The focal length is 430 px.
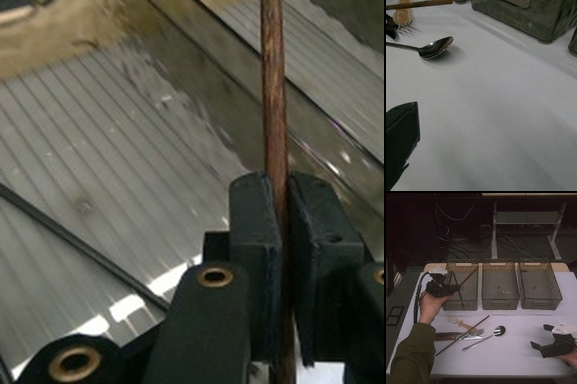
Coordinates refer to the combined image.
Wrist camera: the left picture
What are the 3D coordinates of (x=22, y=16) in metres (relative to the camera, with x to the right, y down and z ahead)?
(-0.106, -0.111, 0.282)

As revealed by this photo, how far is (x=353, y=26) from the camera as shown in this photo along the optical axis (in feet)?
1.122

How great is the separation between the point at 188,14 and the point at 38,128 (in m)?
0.113

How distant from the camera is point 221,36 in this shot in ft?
0.756

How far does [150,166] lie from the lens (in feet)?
0.864

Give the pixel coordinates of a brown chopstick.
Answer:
(273, 62)

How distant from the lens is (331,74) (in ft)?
1.078

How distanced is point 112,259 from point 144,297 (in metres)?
0.027

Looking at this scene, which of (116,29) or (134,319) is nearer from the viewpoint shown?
(134,319)

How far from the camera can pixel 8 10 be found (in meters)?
0.275

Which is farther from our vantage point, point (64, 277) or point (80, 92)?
point (80, 92)

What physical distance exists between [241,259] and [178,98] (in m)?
0.195

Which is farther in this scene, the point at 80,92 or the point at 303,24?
the point at 303,24

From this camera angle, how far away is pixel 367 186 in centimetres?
18.7

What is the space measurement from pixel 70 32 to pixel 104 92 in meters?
0.052

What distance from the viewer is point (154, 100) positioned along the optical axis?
0.931ft

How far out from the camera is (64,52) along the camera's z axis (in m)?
0.310

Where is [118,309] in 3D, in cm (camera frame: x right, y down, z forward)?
(-3.5, 5.7, 21.6)
